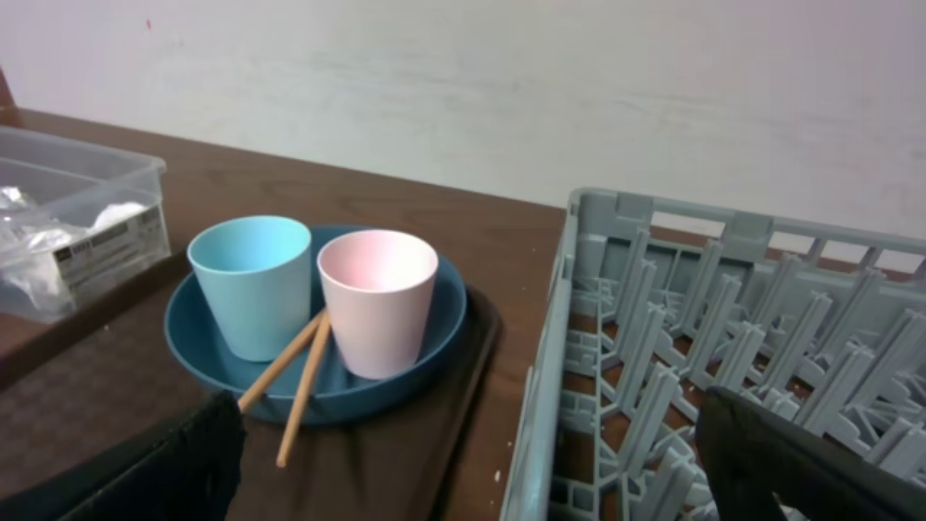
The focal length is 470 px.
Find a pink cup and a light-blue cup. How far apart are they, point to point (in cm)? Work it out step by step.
Pink cup: at (378, 262), depth ≈ 32.8 cm
Light-blue cup: at (249, 253), depth ≈ 33.2 cm
Offset across the image ≈ 9.3 cm
Depth offset = 33.2 - 32.8 = 0.4 cm
Distance = √(offset across the image² + depth offset²) = √(9.3² + 0.4²) = 9.3 cm
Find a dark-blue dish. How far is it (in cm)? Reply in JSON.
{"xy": [352, 397], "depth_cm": 26.6}
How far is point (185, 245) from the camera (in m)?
0.463
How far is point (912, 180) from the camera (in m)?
0.474
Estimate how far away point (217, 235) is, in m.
0.315
